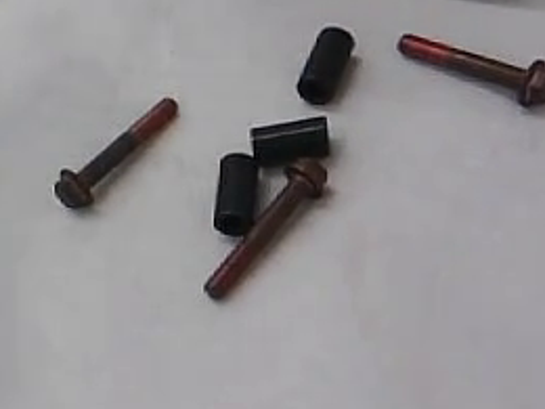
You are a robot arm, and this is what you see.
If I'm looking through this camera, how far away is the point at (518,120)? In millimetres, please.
472

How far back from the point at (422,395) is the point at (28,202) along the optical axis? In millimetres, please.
87

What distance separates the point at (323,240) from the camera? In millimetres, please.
449

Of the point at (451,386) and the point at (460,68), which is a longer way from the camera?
point at (460,68)

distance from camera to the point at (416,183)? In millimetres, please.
460

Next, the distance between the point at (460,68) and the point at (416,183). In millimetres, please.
65

